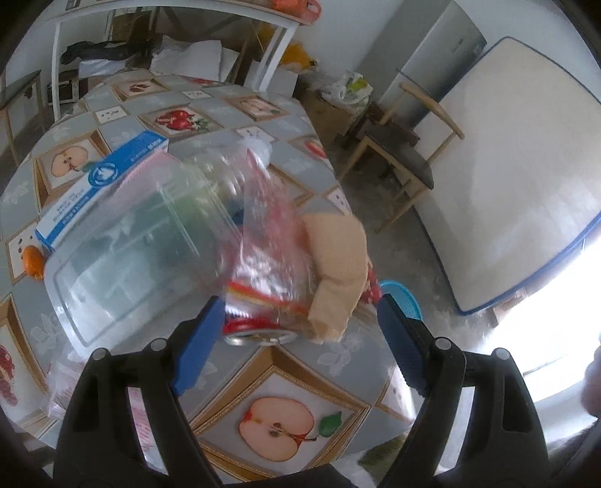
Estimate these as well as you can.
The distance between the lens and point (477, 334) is 115.6 cm.
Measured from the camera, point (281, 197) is 20.6 cm away.
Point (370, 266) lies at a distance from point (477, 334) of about 153.9 cm.
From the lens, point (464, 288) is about 118.2 cm away.
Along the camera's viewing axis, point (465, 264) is 120.0 cm out.
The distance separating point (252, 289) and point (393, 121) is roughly 145.5 cm.
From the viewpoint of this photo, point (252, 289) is 12.5 cm away.
